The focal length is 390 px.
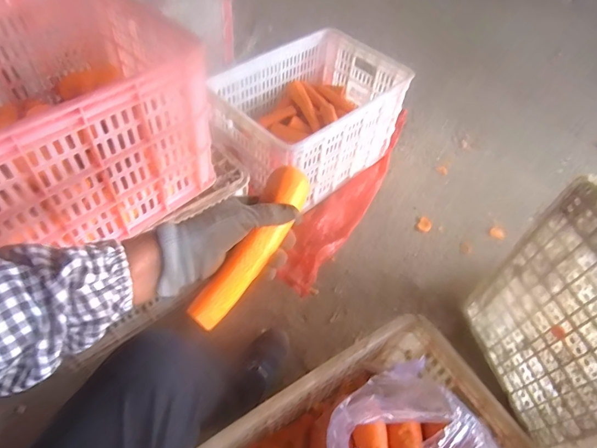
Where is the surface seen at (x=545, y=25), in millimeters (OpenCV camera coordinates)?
(1163, -936, 1860)

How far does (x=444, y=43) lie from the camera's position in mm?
1667

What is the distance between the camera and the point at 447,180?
3.970 ft

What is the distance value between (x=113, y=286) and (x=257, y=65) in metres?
0.882

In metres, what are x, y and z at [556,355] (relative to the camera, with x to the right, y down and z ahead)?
(0.460, 0.235, 0.702)

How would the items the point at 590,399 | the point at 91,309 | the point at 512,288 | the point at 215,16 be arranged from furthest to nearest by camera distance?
the point at 215,16 → the point at 512,288 → the point at 590,399 → the point at 91,309

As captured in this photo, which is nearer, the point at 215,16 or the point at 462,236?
the point at 462,236

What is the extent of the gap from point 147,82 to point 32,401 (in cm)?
65.1

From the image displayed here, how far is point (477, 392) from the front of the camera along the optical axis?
0.593 meters

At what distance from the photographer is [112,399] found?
1.327ft

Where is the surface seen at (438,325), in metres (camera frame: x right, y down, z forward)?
(0.323, 0.233, 0.906)

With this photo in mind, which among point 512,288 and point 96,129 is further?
point 512,288

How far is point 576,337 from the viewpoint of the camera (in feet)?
2.150

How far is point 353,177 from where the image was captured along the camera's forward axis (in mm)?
1161

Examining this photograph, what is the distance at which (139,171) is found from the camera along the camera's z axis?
2.011 feet

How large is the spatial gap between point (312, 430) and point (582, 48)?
6.456 feet

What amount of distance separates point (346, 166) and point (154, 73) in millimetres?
665

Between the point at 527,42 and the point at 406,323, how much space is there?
1712 millimetres

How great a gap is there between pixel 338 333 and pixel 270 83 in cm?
70.6

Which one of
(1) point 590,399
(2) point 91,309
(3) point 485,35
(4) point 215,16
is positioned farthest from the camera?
(3) point 485,35

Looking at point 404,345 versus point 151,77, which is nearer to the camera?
point 151,77

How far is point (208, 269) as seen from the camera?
37.1 centimetres

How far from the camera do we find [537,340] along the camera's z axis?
0.736 m
